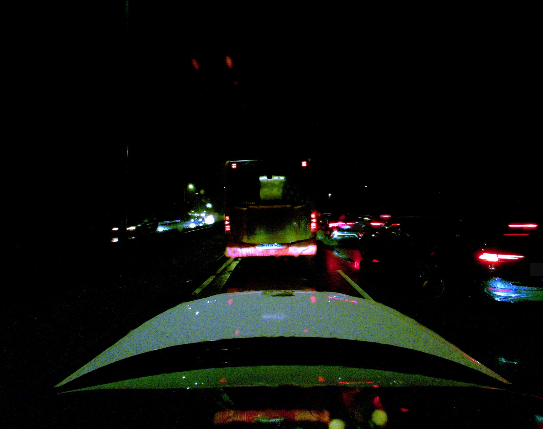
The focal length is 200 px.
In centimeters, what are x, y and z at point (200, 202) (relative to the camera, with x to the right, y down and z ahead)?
(-2586, -362, 7053)

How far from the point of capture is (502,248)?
2.81m

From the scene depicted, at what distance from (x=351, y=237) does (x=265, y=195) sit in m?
6.28

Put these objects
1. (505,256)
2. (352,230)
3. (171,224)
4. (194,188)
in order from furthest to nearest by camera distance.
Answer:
(194,188) → (171,224) → (352,230) → (505,256)

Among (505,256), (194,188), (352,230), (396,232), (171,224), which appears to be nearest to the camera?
(505,256)

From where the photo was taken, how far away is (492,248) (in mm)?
2873

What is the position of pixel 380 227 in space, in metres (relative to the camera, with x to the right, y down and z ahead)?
(3.07, 0.41, 5.90)

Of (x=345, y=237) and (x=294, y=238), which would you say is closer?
(x=294, y=238)

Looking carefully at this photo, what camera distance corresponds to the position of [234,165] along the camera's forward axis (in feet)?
18.4

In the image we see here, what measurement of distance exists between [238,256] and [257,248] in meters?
0.56

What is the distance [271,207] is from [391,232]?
3150 millimetres

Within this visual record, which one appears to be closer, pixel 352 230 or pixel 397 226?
pixel 397 226

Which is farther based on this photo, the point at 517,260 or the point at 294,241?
the point at 294,241

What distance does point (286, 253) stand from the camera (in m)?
5.48

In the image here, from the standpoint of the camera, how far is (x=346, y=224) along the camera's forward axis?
1005 cm

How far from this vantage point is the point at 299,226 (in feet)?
18.1

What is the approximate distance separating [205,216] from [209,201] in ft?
30.5

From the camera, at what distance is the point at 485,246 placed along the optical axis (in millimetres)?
2884

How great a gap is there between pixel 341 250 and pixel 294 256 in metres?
3.67

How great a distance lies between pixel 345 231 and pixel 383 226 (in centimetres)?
415

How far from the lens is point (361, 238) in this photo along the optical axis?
6.88 metres

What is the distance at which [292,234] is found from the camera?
216 inches

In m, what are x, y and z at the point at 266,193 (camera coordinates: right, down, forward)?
(-0.22, -0.53, 5.49)
